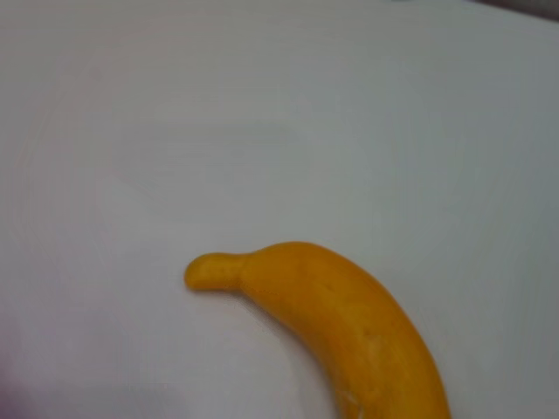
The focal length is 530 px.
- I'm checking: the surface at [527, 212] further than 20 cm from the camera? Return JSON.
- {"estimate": true}
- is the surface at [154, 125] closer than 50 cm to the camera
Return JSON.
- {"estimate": true}
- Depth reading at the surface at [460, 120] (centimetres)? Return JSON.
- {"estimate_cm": 32.2}
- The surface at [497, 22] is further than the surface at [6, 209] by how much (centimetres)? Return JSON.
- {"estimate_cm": 11.7}
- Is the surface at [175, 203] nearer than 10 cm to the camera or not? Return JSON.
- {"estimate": false}
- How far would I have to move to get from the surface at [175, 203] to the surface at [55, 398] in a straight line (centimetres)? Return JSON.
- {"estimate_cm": 10.5}
